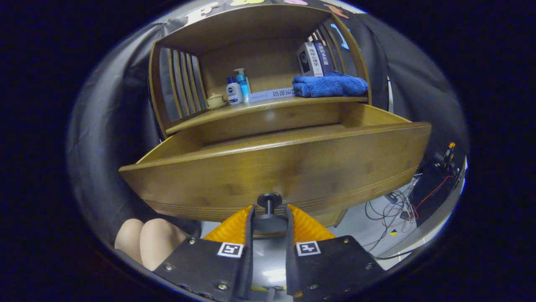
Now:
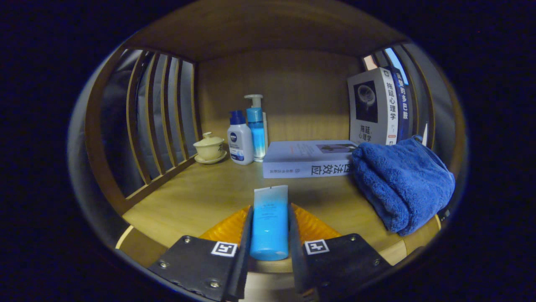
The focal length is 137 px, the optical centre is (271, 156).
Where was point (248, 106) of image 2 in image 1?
[237, 74]
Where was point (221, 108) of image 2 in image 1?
[219, 80]
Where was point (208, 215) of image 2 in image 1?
[223, 110]
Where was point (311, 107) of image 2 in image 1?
[274, 71]
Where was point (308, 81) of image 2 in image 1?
[270, 57]
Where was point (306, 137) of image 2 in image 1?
[275, 88]
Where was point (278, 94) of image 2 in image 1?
[253, 67]
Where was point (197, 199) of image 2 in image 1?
[216, 111]
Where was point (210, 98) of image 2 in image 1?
[211, 75]
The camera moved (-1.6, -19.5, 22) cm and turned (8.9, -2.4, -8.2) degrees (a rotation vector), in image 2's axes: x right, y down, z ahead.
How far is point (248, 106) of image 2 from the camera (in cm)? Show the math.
Same point in image 1: (237, 74)
Lens distortion: too large to triangulate
Estimated depth ≈ 36.3 cm
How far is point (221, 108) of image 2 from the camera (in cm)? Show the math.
Same point in image 1: (219, 80)
Lens distortion: too large to triangulate
Estimated depth ≈ 36.9 cm
